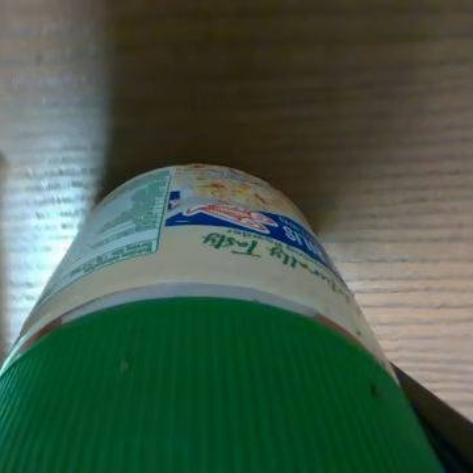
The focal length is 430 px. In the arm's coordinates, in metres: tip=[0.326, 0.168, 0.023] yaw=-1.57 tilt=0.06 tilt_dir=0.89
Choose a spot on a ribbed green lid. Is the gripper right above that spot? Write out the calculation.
Ribbed green lid: pixel (201, 386)
Where the gripper would land: (189, 309)
Gap right in the picture ≈ 0.004 m
Gap up in the picture ≈ 0.034 m, ignoring height (the point only appears below the landing spot because of the viewpoint)
Picture right, in the arm's axes = (cos(yaw), sin(yaw)) = (cos(-1.57), sin(-1.57)) = (0.001, -1.000)
Picture up, in the arm's axes = (-sin(yaw), cos(yaw)) = (1.000, 0.001)
Move = gap right × picture right + gap up × picture up = 0.004 × (0.001, -1.000) + 0.034 × (1.000, 0.001) = (0.034, -0.004) m
Goal = tip + move = (0.326, 0.168) + (0.034, -0.004) = (0.360, 0.164) m
Length of the move = √(0.034² + (-0.004)²) = 0.034 m
Lined up (within 0.02 m)? 0.034 ≥ 0.02, so no
